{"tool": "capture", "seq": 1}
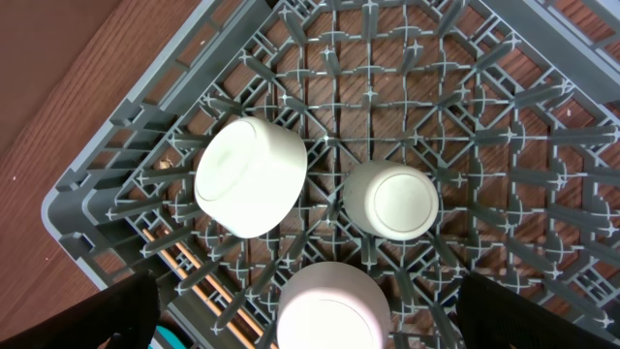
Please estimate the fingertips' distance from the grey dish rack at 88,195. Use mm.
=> 364 millimeters.
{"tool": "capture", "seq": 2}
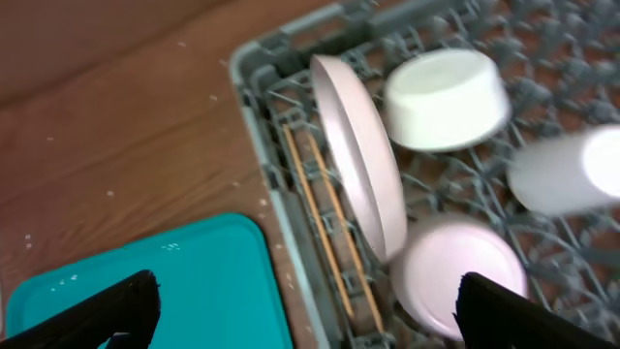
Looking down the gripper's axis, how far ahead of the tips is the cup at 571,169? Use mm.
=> 157 millimeters.
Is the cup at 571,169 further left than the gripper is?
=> No.
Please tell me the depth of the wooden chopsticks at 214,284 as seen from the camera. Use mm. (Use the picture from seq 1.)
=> 380 millimeters.
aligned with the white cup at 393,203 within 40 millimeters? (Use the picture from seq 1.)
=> No.
